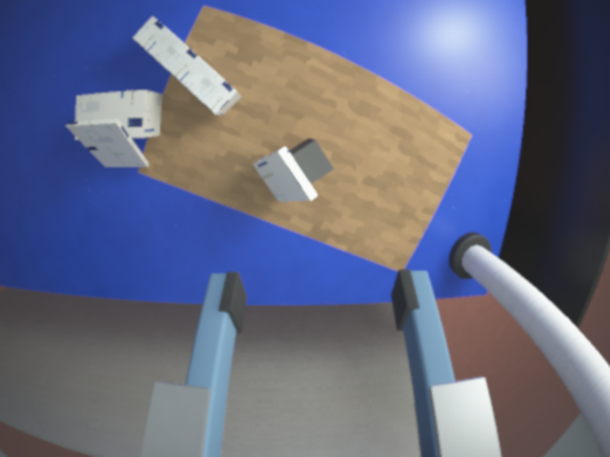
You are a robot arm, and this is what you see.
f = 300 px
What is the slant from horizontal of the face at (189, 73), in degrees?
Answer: 0
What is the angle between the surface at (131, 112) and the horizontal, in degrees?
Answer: 0
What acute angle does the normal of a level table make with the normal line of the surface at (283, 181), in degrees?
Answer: 65
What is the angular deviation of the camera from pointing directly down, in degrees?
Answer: 20
